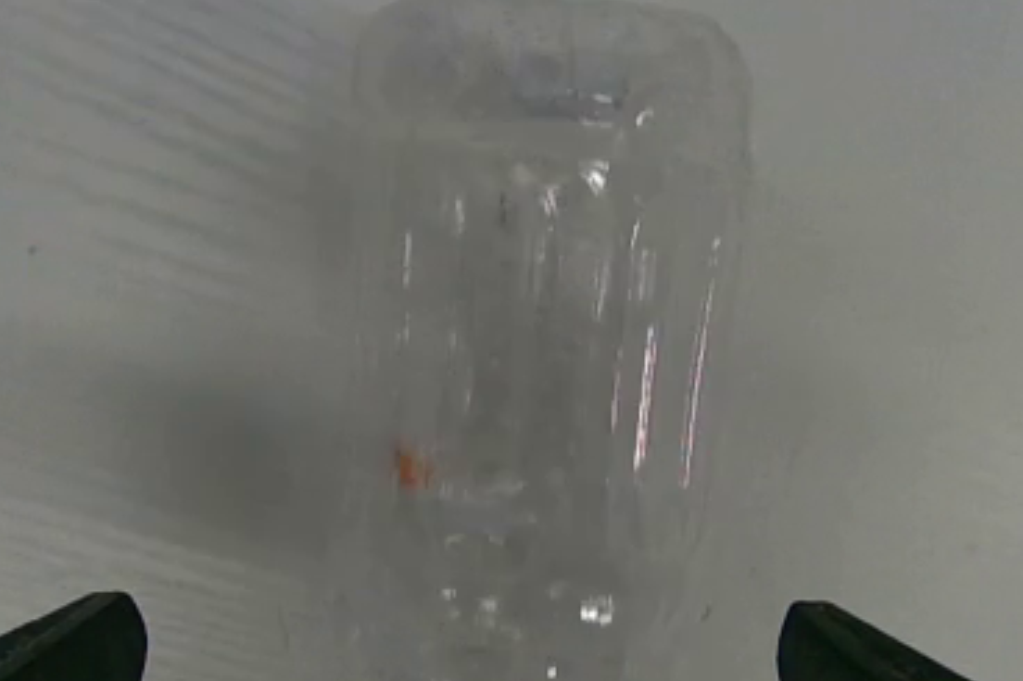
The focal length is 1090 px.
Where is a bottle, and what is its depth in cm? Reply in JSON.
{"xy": [551, 143], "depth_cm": 20.6}
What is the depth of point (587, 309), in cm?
21.5
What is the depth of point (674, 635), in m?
0.234
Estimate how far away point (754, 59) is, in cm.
20.8
